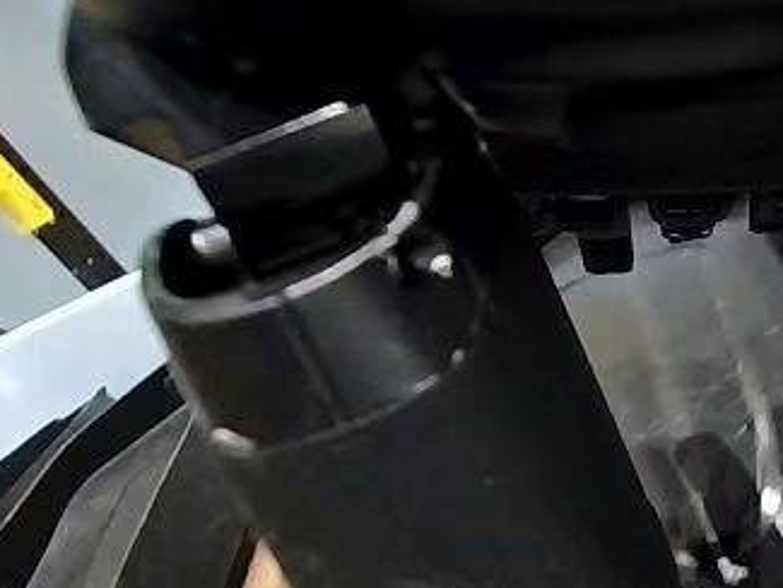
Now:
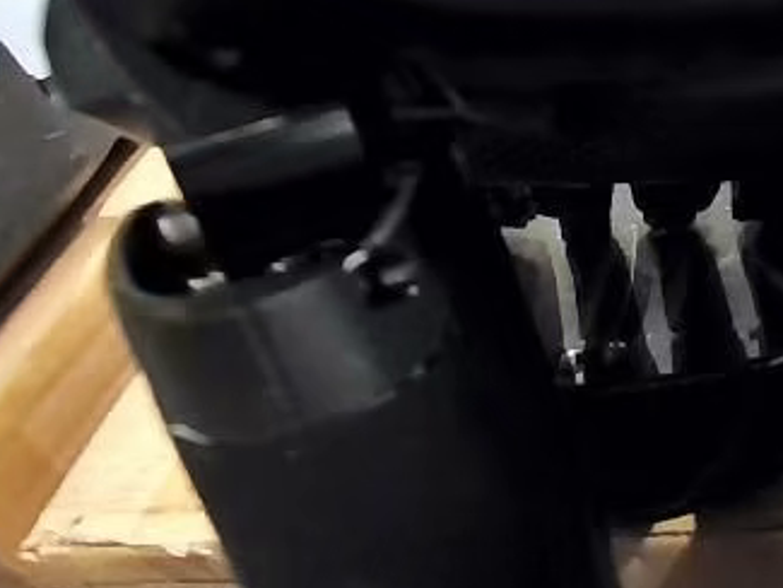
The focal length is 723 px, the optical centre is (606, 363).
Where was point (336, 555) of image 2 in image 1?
on the gripper
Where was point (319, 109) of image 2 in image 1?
on the gripper
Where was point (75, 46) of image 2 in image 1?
on the gripper
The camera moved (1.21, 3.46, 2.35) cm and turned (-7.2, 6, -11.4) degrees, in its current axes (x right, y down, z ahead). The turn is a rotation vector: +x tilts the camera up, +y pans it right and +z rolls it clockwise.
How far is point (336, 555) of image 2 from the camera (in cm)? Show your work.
In image 1: it moves with the camera, so can't triangulate
Depth ≈ 6.0 cm
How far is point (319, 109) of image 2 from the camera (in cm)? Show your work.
In image 1: it moves with the camera, so can't triangulate
Depth ≈ 5.8 cm
